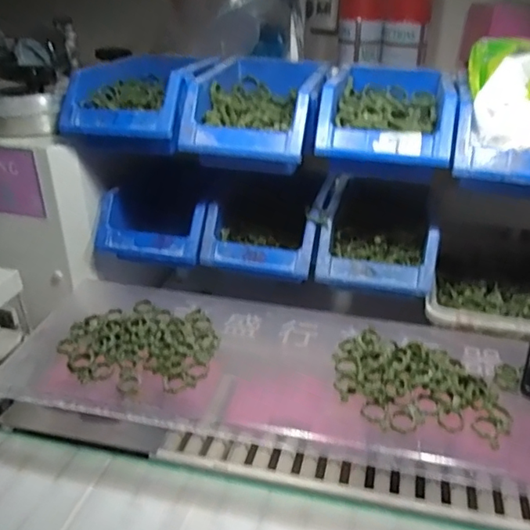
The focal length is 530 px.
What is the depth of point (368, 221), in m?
0.576
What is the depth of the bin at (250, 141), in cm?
57.8
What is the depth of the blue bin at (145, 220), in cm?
66.7
